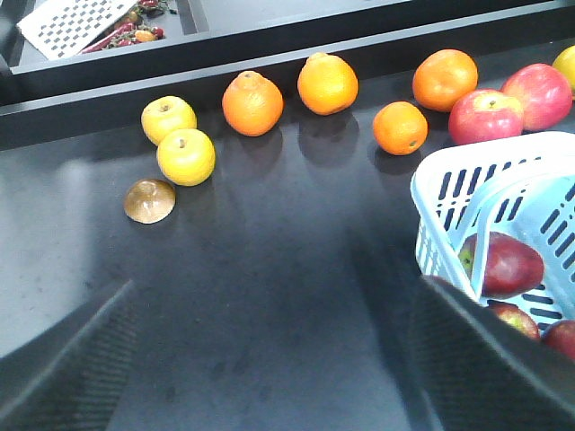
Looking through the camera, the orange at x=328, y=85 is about 67.1 centimeters away.
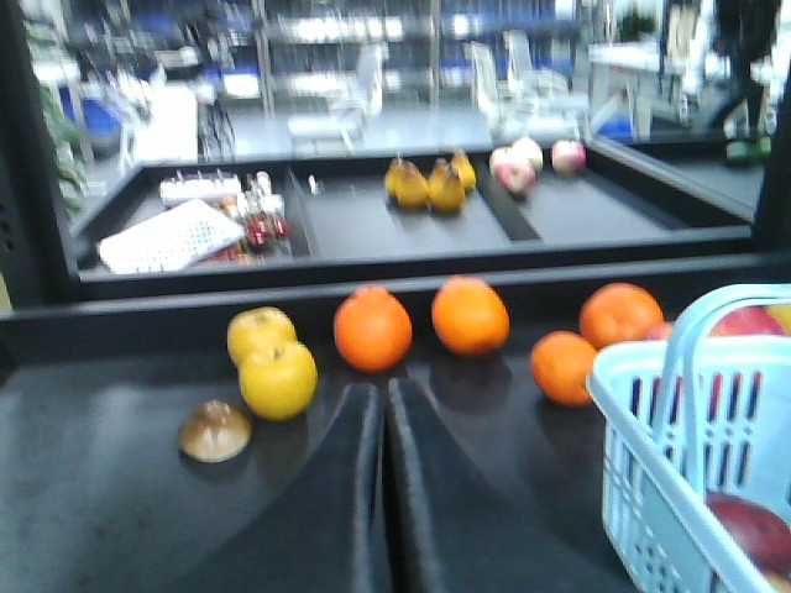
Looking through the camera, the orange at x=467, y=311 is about 72.4 centimeters away.
